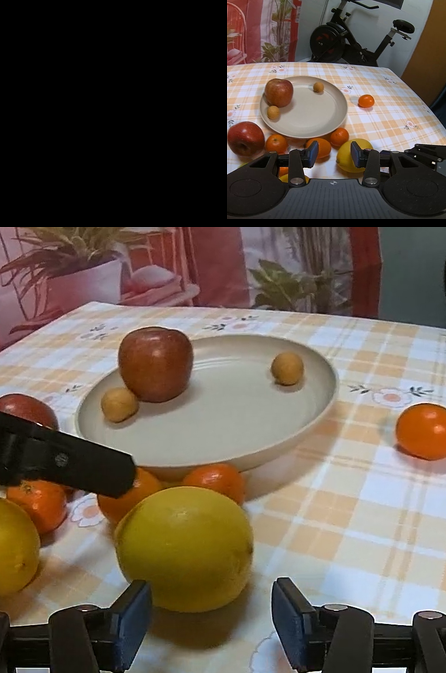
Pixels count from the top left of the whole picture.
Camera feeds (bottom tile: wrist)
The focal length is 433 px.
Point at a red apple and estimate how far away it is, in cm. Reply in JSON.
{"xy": [155, 363], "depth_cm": 31.4}
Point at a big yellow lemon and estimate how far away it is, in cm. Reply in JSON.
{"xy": [184, 549], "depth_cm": 16.8}
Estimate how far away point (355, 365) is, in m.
0.362
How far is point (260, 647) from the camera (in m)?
0.178
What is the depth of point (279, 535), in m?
0.226
